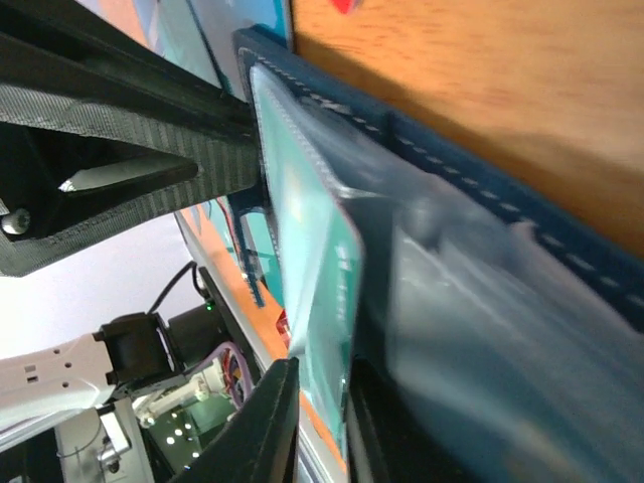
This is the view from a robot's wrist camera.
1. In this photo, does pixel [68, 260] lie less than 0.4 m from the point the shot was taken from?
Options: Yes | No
No
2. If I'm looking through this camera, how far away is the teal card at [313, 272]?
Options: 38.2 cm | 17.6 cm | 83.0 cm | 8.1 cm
8.1 cm
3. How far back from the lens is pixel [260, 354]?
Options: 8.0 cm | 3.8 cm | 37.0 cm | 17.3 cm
37.0 cm
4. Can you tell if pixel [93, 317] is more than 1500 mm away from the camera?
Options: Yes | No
No
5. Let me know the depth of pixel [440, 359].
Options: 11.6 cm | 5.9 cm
5.9 cm
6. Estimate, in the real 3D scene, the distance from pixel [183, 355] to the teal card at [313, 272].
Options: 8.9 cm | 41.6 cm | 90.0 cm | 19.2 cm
41.6 cm
